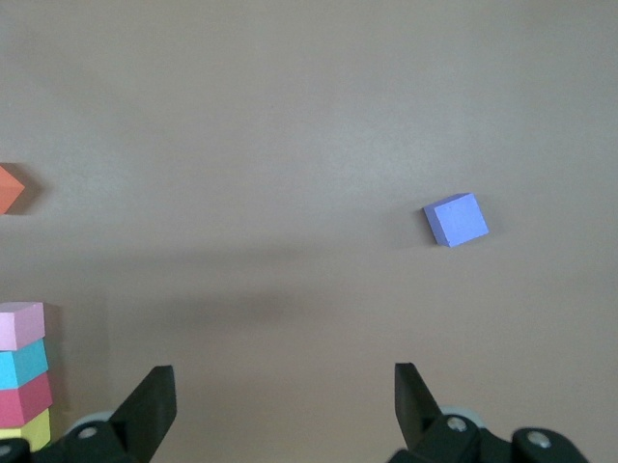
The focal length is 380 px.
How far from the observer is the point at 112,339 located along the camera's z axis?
0.618 metres

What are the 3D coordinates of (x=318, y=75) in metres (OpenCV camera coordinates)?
(0.010, -0.237, 0.562)

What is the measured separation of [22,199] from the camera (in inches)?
23.55

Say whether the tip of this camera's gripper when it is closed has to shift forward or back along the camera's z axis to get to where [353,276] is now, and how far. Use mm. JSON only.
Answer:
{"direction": "forward", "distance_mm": 428}

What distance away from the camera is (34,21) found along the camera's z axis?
0.569m

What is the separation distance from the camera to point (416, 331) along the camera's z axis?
0.597 m

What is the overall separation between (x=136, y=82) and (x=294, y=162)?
27.4 centimetres

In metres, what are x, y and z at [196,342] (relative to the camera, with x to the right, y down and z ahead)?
(-0.189, 0.181, 0.613)

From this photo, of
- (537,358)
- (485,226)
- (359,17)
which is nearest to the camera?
(485,226)

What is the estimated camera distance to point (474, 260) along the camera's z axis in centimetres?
58.1

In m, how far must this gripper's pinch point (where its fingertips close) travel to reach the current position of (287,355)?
0.468

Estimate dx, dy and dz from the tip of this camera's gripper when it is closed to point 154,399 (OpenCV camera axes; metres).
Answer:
(-0.044, -0.001, -0.034)

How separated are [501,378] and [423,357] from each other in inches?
5.18

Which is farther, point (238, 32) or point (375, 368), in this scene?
point (375, 368)

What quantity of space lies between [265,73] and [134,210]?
0.297 metres

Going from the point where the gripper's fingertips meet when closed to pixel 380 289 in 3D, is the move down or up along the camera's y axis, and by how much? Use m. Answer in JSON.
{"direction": "down", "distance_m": 0.030}

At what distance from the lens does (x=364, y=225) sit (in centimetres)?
58.3

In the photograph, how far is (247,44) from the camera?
560 millimetres

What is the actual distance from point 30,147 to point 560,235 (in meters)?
0.843

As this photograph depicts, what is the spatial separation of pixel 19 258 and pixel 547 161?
851mm

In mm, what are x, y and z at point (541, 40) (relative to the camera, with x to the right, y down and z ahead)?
(337, -283, 542)

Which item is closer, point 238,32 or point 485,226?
point 485,226

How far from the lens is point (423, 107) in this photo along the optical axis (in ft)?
1.838

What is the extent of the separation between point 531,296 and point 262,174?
46.4 centimetres

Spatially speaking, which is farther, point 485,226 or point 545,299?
point 545,299

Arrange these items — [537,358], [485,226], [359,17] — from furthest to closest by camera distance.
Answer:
[537,358] → [359,17] → [485,226]

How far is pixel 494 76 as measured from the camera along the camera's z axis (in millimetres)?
551
